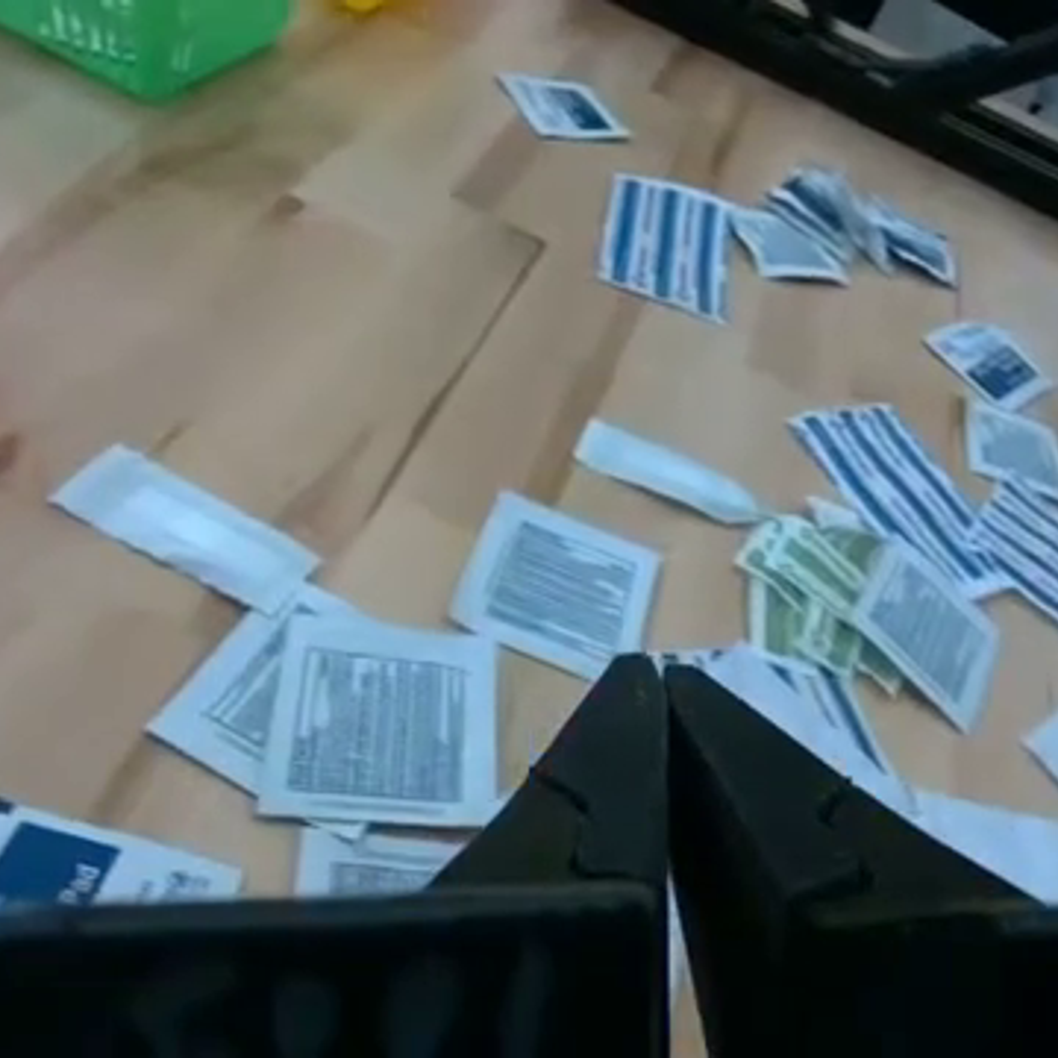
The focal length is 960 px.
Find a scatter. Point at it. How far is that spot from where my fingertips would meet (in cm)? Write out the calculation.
Where the fingertips would meet: at (672, 703), depth ≈ 11.0 cm
Scatter: at (383, 715), depth ≈ 21.4 cm
Forward = object depth - fingertip depth = 21.4 - 11.0 = 10.4 cm
Right of the fingertips ≈ -5.5 cm
Down from the fingertips ≈ 2.1 cm
Total distance = √(forward² + right² + down²) = √(10.4² + (-5.5)² + 2.1²) = 12.0 cm
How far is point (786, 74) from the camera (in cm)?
56.2
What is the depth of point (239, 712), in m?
0.204
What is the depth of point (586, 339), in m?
0.335
